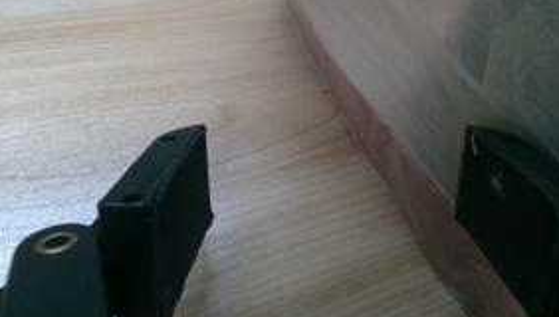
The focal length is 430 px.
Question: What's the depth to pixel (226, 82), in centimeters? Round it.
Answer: The depth is 15 cm.

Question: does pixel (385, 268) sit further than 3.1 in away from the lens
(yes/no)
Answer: Yes

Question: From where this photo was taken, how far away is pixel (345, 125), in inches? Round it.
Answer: The camera is 6 in from pixel (345, 125).

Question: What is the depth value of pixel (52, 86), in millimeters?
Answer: It's roughly 137 mm from the lens.

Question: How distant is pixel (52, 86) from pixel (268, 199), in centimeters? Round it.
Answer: 8 cm or so.

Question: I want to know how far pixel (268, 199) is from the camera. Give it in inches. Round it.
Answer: It's 5 in away.

